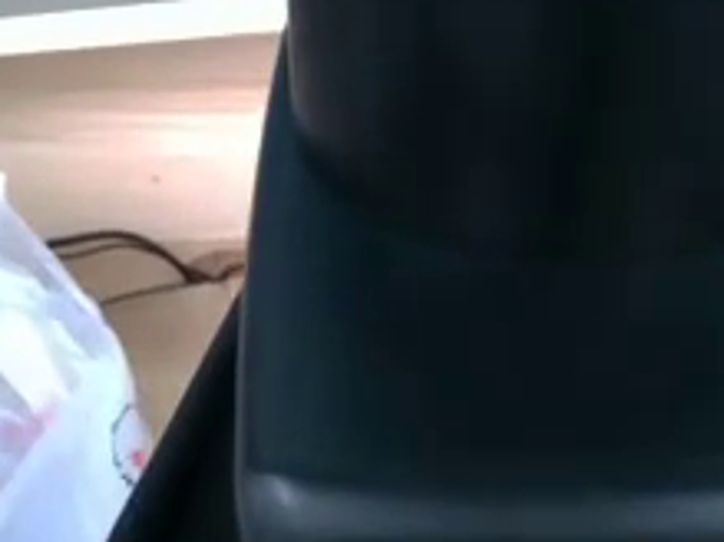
[INFO] measured depth of the surface at (309, 305): 62 millimeters
[INFO] the surface at (104, 282) depth: 690 millimeters
[INFO] estimated 3D distance, the surface at (570, 275) to the surface at (104, 282): 651 millimeters
